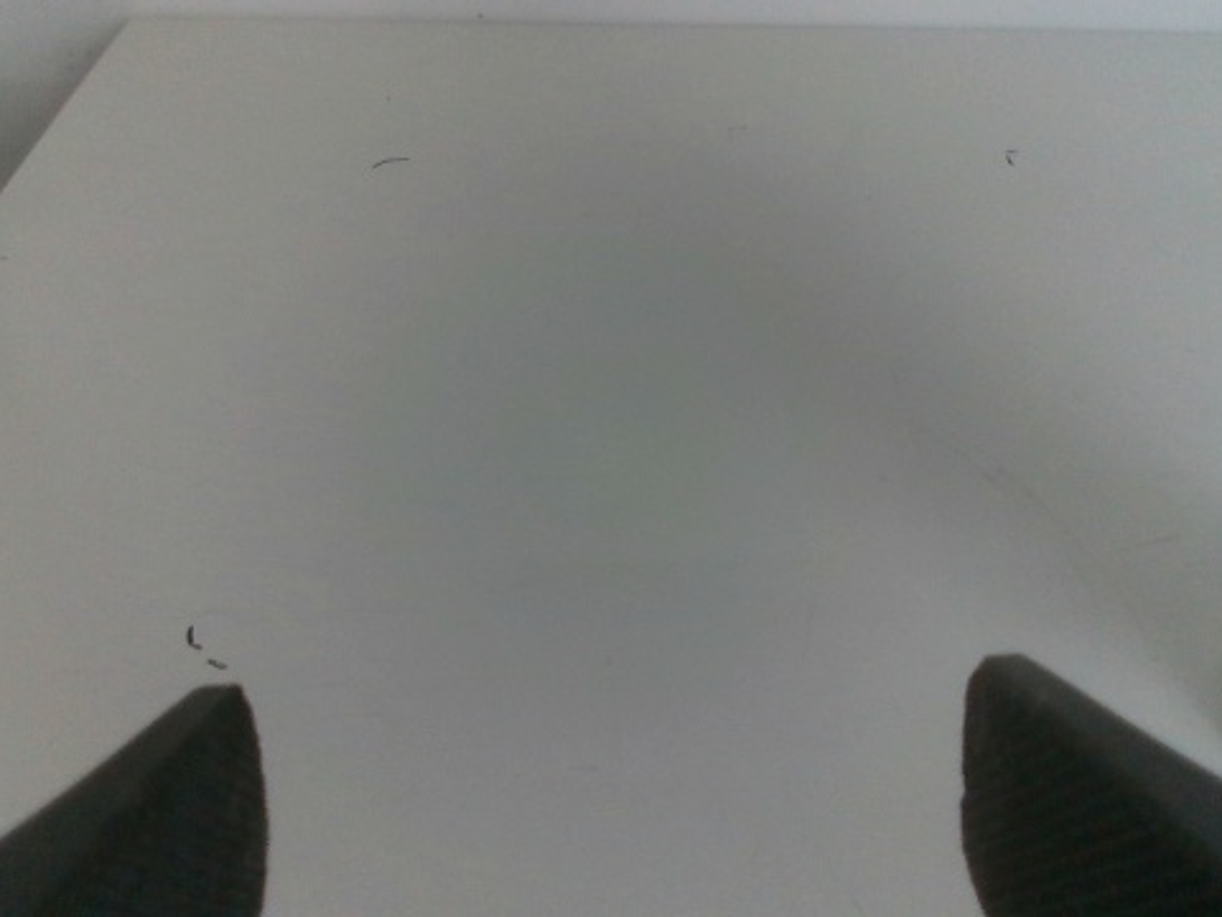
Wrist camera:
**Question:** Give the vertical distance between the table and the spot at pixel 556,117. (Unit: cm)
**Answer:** 0.0

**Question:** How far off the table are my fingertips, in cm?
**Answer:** 11.5

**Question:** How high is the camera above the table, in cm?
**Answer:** 21.6

